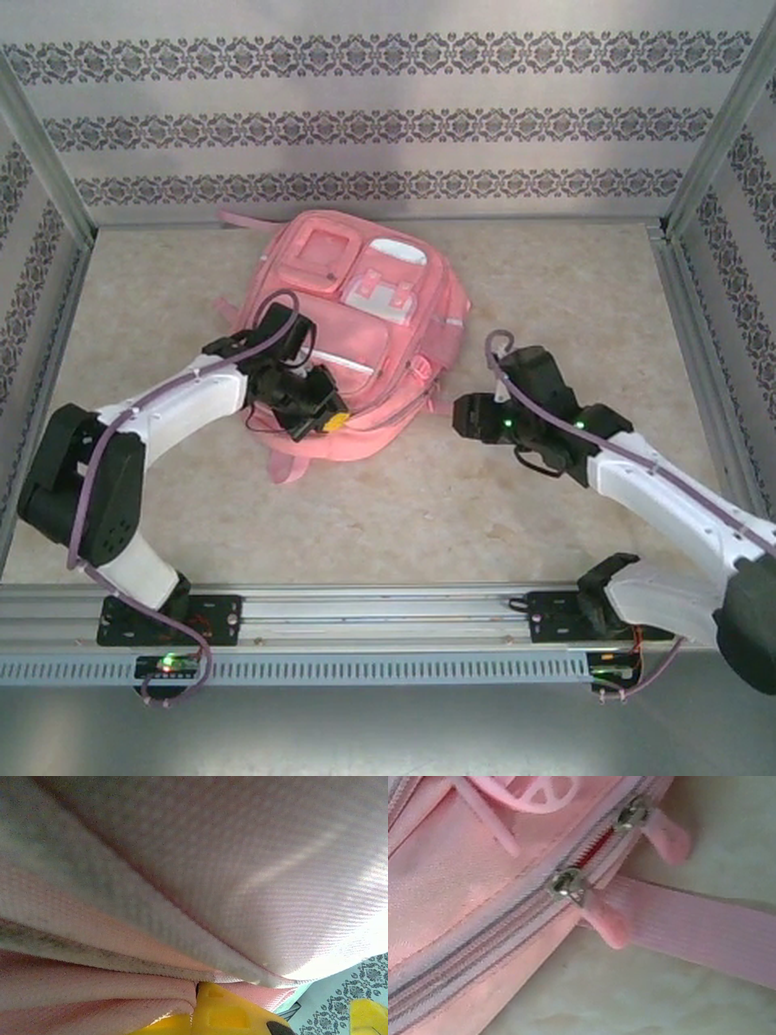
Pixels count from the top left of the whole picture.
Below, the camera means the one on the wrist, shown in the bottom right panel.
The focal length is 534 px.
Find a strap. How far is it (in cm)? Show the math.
Pixel: (761, 948)
Endpoints: (747, 980), (769, 914)
Size in the image = sqrt((769 - 747)**2 + (980 - 914)**2) = 70 px
Real size ~ 2.6 cm
Depth = focal length * real size / size in the image = 534 * 2.6 / 70 = 19.8 cm
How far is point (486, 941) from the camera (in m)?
0.178
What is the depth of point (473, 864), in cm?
16.9
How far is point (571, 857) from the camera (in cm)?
17.3
